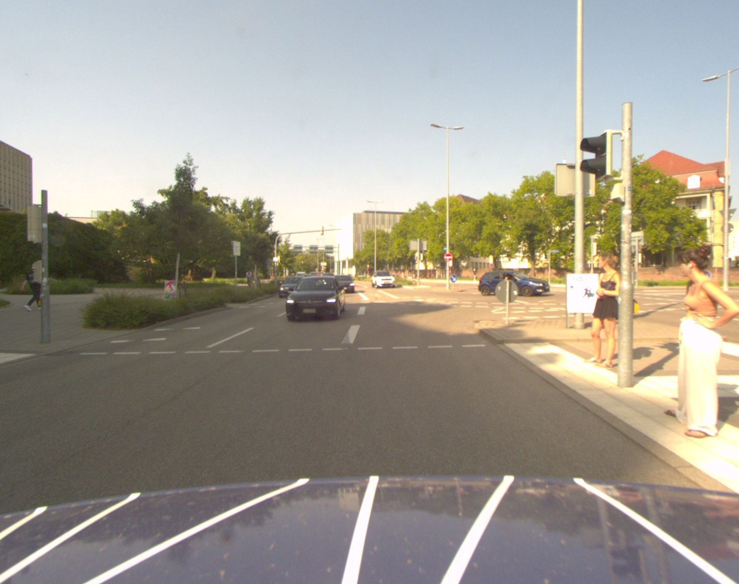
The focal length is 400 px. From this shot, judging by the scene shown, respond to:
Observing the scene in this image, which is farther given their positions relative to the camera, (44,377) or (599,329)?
(44,377)

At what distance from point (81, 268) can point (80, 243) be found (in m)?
2.17

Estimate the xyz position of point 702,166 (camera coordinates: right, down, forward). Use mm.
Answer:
(55981, -21180, 65304)

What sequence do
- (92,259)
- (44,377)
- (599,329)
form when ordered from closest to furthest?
(599,329) < (44,377) < (92,259)

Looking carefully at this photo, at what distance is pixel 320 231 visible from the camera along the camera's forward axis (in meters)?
36.8

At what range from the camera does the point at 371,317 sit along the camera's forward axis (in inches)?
562

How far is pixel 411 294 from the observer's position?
2807cm

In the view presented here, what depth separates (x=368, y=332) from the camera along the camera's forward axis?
10858 mm

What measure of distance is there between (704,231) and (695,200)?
1414 cm

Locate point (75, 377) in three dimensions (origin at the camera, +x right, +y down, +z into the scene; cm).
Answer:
(-503, 145, 695)

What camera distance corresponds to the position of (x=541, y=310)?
15379mm

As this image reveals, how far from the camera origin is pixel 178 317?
1377 cm

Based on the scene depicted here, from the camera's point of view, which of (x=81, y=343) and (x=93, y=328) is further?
(x=93, y=328)

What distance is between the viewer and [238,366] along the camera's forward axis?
7.43m

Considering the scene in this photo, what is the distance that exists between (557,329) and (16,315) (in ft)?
58.3

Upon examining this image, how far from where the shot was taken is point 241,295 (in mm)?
21773

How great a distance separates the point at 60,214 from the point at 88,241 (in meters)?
4.55

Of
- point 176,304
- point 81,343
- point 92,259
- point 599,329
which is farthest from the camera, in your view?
point 92,259

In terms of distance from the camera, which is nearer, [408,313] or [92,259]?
[408,313]

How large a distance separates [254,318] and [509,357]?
34.4 ft

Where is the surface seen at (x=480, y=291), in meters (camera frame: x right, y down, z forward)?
(6.55, -0.09, 23.24)

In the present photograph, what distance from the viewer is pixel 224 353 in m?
8.61

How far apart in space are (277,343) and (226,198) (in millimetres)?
47804
